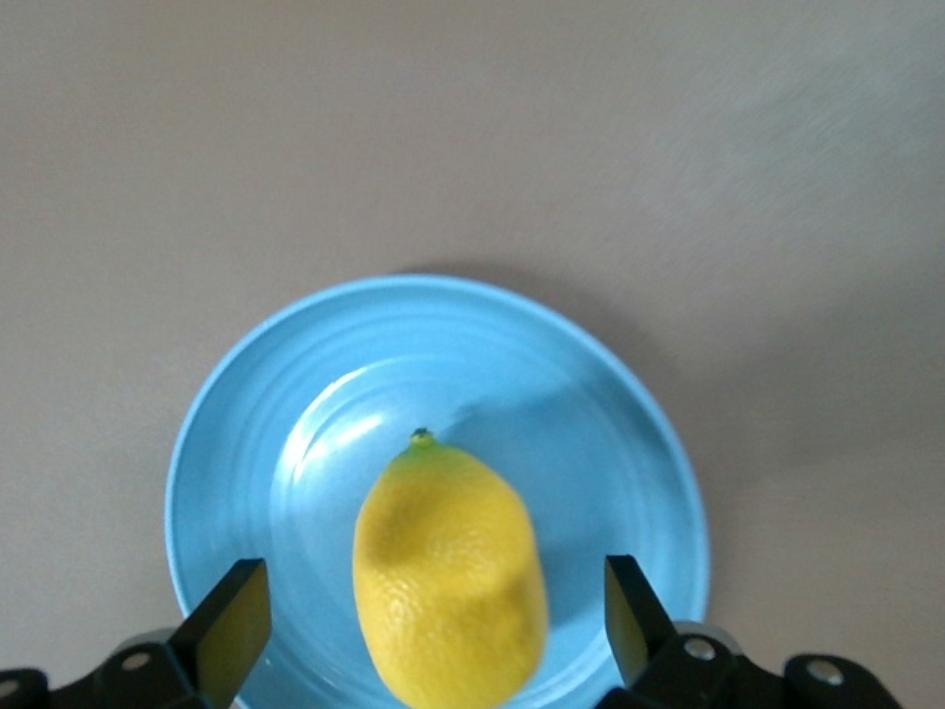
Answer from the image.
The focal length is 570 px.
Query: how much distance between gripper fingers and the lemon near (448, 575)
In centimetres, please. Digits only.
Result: 0.4
